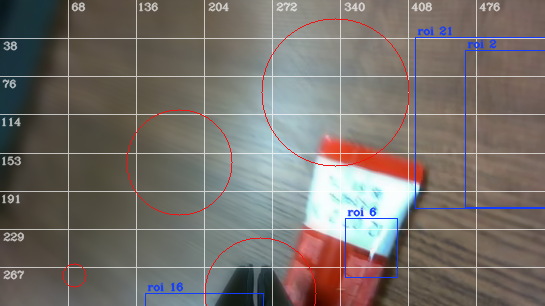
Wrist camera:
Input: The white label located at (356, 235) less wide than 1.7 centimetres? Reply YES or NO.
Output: NO
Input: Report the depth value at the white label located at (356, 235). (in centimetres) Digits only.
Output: 9.9
